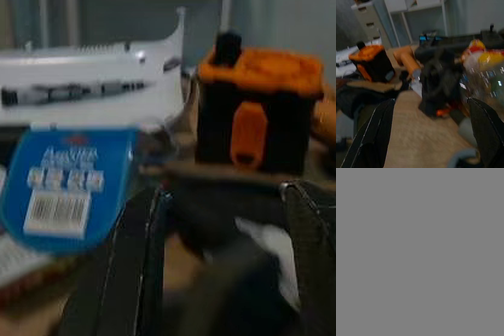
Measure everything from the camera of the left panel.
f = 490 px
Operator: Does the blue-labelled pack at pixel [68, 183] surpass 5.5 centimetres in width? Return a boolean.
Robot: true
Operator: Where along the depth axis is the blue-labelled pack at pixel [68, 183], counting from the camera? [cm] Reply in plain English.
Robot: The camera sees the blue-labelled pack at pixel [68, 183] at a depth of 27.5 centimetres.
